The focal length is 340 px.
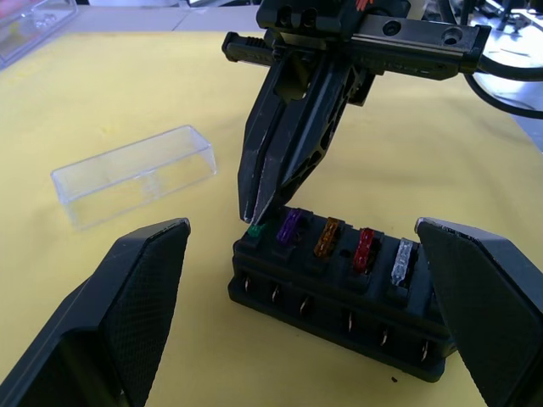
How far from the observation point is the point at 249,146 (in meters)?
0.14

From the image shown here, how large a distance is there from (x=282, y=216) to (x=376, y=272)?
0.156ft

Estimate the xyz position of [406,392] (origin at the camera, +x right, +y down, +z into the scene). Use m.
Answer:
(0.053, 0.075, 0.133)

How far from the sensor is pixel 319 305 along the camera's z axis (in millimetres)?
147

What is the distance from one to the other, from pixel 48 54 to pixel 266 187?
421 millimetres

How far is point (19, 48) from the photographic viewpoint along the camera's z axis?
0.42 meters

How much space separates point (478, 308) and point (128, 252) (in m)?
0.08

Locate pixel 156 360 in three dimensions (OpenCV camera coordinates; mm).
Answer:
(-27, 37, 78)

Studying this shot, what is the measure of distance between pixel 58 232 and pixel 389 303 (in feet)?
0.60

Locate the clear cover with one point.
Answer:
(136, 173)

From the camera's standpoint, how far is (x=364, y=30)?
12.6 cm

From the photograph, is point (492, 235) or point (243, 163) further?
point (243, 163)

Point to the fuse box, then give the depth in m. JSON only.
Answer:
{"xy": [339, 284], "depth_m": 0.136}

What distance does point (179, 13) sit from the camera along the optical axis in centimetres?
55.1

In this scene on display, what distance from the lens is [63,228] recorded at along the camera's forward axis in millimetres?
194

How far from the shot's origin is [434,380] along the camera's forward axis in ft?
0.43

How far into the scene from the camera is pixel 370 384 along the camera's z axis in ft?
0.44

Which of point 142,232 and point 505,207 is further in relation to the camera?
point 505,207

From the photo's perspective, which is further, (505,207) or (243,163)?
(505,207)

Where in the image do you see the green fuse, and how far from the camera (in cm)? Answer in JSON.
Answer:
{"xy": [254, 231], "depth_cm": 14.8}
